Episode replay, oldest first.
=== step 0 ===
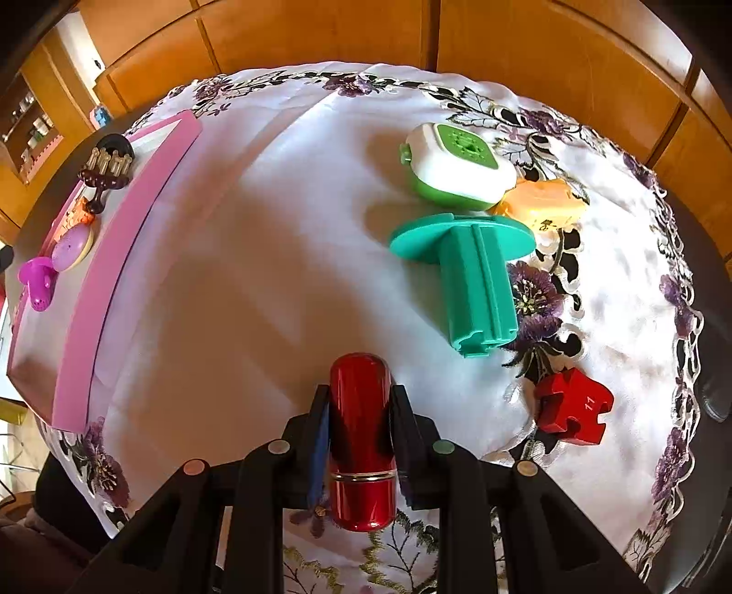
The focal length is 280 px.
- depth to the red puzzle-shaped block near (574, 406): 0.098 m
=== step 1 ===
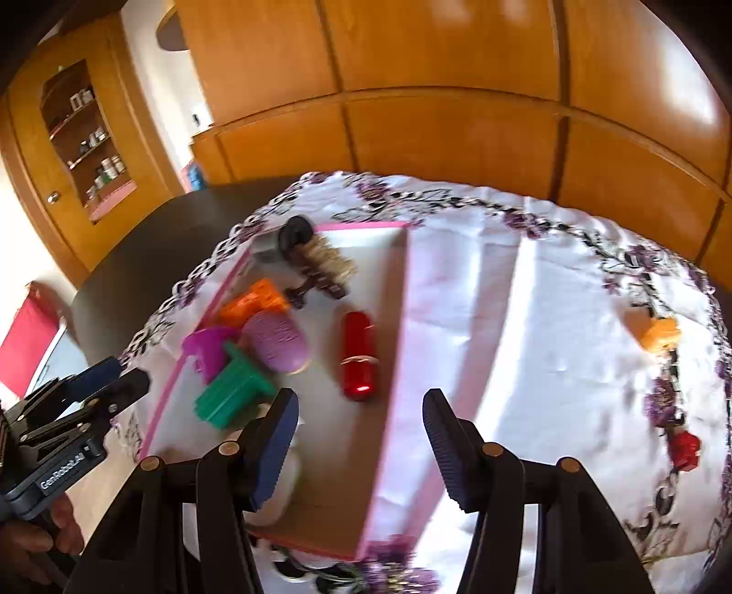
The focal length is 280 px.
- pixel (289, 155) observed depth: 0.542 m
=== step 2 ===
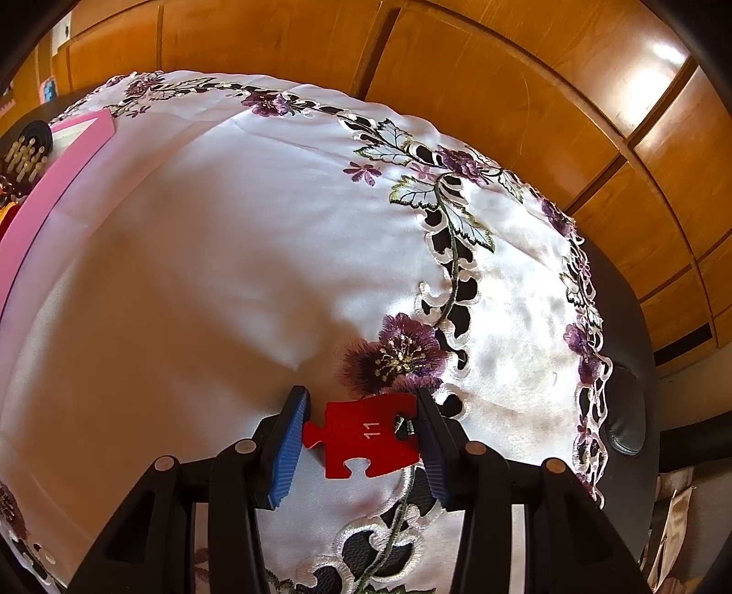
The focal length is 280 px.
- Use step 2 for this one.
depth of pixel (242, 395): 0.113 m
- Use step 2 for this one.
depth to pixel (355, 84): 0.290 m
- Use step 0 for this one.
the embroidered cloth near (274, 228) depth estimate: 0.158 m
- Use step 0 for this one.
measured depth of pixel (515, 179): 0.132 m
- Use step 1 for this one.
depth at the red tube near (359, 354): 0.197 m
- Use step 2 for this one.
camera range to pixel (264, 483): 0.067 m
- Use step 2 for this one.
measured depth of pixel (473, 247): 0.199 m
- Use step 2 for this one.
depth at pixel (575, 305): 0.218 m
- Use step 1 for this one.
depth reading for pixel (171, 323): 0.305 m
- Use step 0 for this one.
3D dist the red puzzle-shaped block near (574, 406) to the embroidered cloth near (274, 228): 0.189 m
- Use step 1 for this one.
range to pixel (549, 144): 0.306 m
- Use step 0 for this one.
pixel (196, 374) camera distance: 0.129 m
